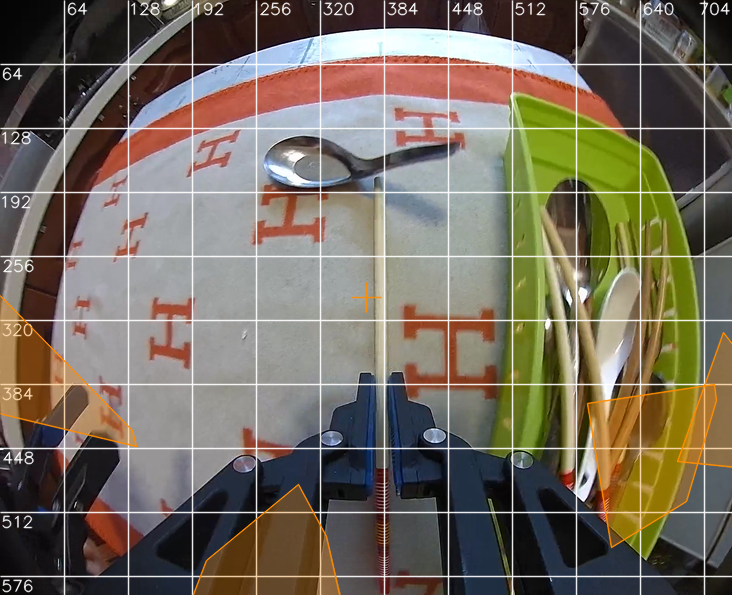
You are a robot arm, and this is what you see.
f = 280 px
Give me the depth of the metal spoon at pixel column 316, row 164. 15.3 centimetres.
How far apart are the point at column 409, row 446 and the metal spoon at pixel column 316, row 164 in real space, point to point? 15.9 centimetres.
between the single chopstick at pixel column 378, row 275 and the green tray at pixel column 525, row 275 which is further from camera The single chopstick.
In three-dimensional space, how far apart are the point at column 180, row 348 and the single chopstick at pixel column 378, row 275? 13.5 centimetres.
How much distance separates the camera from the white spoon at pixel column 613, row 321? 10.4 centimetres.
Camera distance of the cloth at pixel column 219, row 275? 15.2 centimetres.
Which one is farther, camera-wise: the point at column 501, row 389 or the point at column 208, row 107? The point at column 208, row 107.
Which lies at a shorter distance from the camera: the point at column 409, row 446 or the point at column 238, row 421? The point at column 409, row 446.
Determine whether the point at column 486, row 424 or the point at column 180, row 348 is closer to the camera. The point at column 486, row 424.
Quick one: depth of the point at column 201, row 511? 4.5 centimetres.
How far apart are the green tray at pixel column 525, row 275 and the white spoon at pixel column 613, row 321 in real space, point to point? 5.9 centimetres.
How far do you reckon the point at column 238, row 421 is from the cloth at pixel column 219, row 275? 8.8 centimetres.
